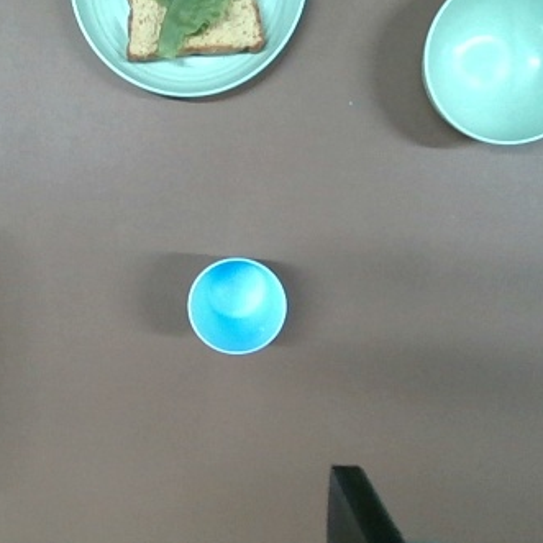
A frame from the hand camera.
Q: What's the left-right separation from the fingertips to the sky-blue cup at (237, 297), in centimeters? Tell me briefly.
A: Best guess: 5.9 cm right.
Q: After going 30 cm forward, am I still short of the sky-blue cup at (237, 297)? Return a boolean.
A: true
